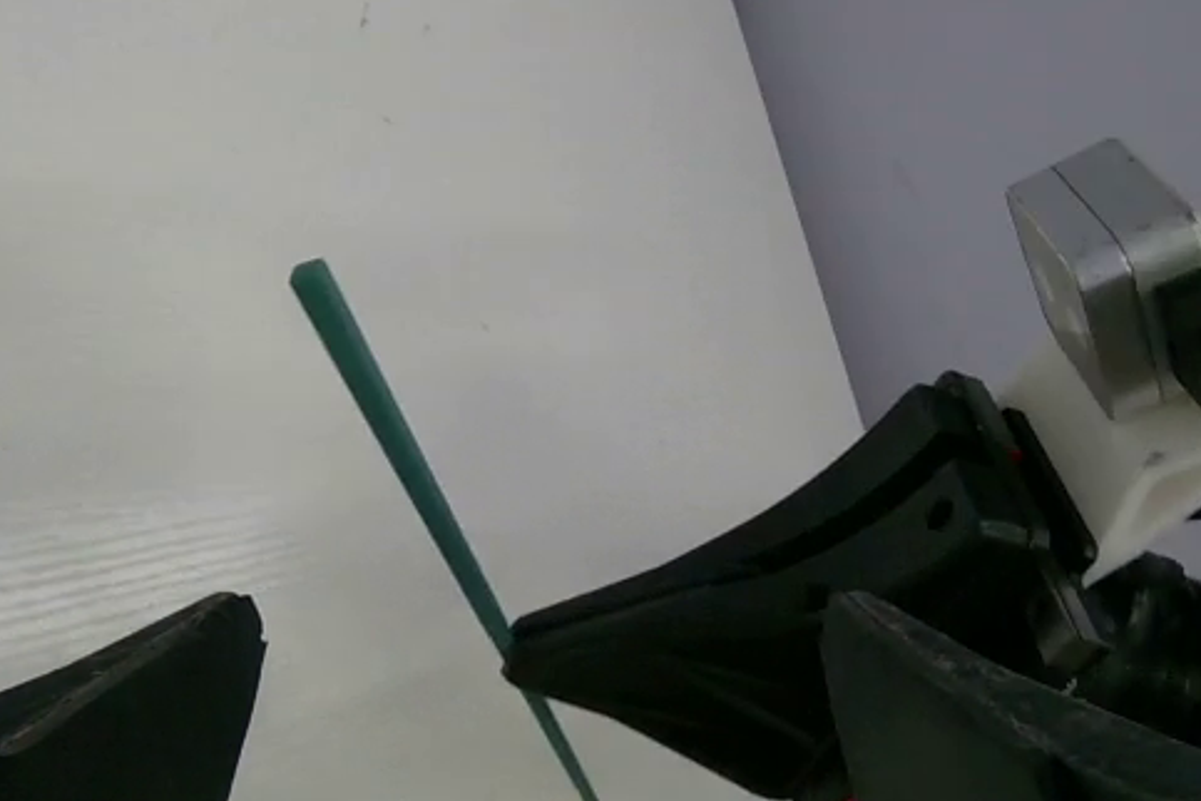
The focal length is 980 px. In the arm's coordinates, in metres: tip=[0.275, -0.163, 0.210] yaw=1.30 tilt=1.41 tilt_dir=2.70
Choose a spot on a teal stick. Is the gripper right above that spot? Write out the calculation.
Teal stick: at (488, 615)
Going straight down, the gripper lands at: (36, 770)
Offset right in the image ≈ 0.052 m
Offset up in the image ≈ 0.028 m
Image right, in the arm's axes = (cos(yaw), sin(yaw)) = (cos(1.30), sin(1.30)) = (0.267, 0.964)
Image up, in the arm's axes = (-sin(yaw), cos(yaw)) = (-0.964, 0.267)
Move = offset right · image right + offset up · image up = 0.052 · (0.267, 0.964) + 0.028 · (-0.964, 0.267) = (-0.013, 0.058) m
Target = tip + move = (0.275, -0.163) + (-0.013, 0.058) = (0.262, -0.105) m
Distance to move = √((-0.013)² + 0.058²) = 0.059 m
Lined up (within 0.02 m)? 0.059 ≥ 0.02, so no
